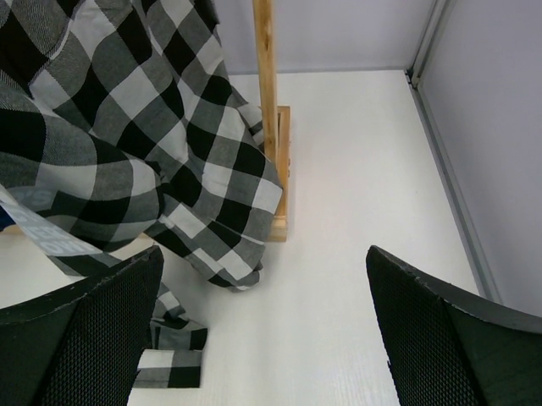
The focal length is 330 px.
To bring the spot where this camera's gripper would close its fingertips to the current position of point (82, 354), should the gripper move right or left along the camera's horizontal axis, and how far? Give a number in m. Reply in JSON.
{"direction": "left", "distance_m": 0.046}

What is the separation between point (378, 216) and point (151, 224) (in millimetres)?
335

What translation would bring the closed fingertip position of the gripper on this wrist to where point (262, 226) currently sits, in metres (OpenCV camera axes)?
(-0.006, 0.006, 0.278)

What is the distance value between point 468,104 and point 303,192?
30.8cm

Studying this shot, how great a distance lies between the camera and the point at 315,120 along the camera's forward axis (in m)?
0.63

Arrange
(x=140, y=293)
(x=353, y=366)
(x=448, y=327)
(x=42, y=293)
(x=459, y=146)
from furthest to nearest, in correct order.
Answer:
(x=459, y=146) → (x=42, y=293) → (x=353, y=366) → (x=140, y=293) → (x=448, y=327)

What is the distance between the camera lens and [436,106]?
2.124 feet

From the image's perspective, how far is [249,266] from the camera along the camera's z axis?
390mm

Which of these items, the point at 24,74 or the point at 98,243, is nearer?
the point at 24,74

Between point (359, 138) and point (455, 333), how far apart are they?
1.827 feet

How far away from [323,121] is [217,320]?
0.40 meters

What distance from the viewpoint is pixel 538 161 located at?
0.40 metres

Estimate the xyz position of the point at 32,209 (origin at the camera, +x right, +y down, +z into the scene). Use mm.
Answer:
(-170, 3, 235)

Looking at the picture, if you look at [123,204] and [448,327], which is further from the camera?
[123,204]

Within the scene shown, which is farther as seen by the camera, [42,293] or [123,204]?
[42,293]

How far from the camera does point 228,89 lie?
45.3 cm

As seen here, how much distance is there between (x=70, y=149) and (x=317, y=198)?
0.37m

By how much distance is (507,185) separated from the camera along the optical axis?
0.45m

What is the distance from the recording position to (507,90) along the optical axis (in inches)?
17.64

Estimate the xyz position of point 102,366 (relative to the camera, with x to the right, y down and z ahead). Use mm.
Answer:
(-49, 47, 97)

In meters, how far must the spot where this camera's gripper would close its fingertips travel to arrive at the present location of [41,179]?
0.18

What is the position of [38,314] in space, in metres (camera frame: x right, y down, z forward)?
(-0.053, 0.025, 0.075)

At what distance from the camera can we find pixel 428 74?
68.0cm

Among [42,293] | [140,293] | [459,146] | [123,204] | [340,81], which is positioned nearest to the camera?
[140,293]

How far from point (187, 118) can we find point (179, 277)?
0.22 meters

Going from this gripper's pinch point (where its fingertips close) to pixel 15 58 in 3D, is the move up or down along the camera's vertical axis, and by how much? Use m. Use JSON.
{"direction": "up", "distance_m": 0.117}

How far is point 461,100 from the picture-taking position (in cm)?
56.1
